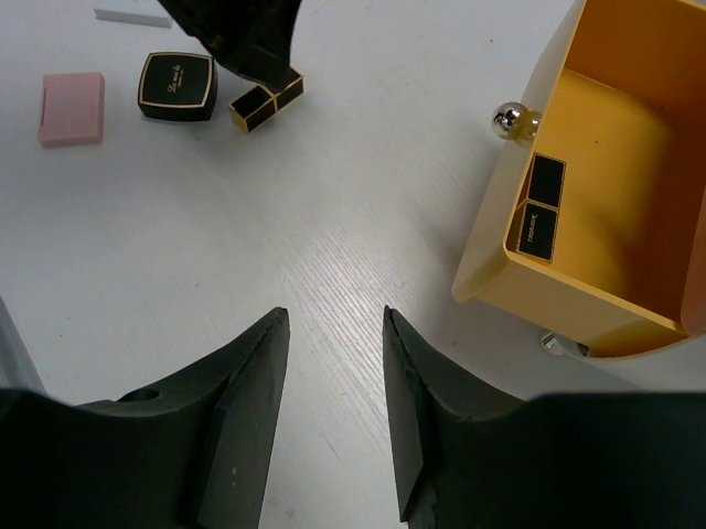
3D distance between point (571,229) and point (528,353) (inches) = 4.7
point (275,117) distance to camera (inches) = 16.4
point (627,235)/point (528,353) closer to camera = point (627,235)
camera proximity point (119,366) vs point (378,22) = point (119,366)
point (325,464) depth estimate (inches) = 12.6
point (571,229) camera distance (inches) = 11.4
